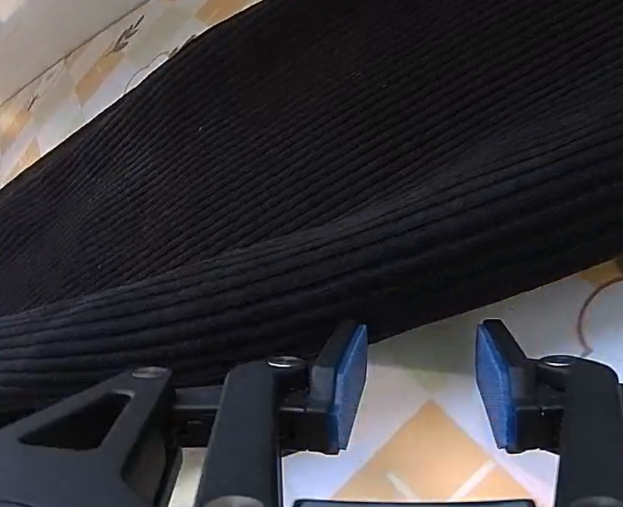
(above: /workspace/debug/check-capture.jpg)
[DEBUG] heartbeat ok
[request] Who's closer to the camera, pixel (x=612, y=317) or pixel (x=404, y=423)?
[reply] pixel (x=612, y=317)
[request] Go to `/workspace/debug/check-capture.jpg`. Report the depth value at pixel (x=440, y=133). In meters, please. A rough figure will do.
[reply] 0.20
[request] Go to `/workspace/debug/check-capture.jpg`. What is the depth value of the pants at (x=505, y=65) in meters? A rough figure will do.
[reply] 0.19
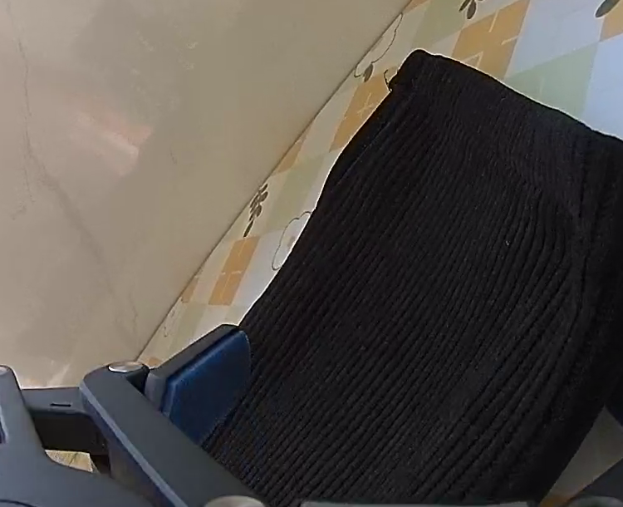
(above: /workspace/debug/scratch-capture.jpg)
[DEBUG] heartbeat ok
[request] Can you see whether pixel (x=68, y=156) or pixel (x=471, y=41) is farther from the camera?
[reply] pixel (x=68, y=156)
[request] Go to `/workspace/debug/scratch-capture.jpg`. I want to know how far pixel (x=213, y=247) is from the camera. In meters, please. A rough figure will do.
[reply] 0.58
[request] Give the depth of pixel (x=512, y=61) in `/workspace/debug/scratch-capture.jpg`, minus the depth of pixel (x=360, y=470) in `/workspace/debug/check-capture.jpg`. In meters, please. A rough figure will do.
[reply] 0.09
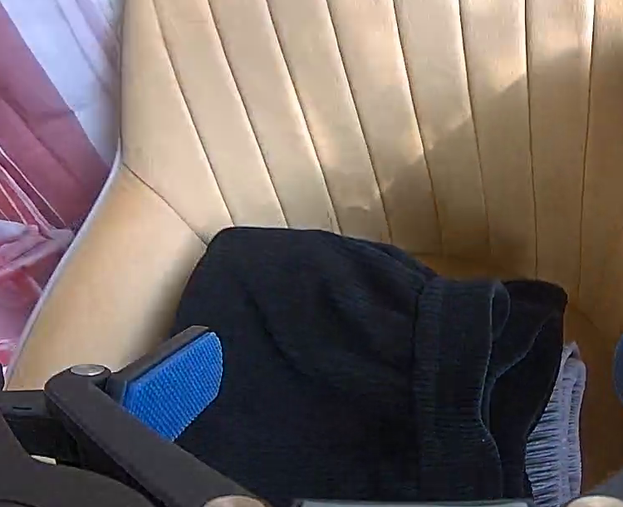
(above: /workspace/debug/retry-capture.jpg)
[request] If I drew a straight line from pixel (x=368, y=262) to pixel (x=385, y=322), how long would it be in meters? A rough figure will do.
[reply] 0.05
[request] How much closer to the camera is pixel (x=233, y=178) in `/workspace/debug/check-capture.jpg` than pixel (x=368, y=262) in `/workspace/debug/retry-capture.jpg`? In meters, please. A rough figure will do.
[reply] 0.21
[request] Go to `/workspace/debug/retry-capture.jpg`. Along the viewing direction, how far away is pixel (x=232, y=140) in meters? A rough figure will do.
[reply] 0.52
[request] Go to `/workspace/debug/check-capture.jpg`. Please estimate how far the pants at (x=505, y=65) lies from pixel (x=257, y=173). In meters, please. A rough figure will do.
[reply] 0.11
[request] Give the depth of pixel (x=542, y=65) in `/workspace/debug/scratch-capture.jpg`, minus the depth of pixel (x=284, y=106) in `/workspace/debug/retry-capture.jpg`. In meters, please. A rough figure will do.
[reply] -0.25
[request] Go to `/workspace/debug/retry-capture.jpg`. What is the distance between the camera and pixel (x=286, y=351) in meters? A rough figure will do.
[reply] 0.45
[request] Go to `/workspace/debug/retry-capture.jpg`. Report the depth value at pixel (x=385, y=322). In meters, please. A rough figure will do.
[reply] 0.43
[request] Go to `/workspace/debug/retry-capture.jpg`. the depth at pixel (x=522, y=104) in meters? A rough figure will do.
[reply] 0.43
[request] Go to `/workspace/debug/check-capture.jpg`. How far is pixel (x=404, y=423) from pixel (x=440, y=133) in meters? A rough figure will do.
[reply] 0.09
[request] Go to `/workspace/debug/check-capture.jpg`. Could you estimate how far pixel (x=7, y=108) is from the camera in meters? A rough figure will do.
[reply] 0.60
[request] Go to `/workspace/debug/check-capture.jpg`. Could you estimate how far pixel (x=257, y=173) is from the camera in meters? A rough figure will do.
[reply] 0.25
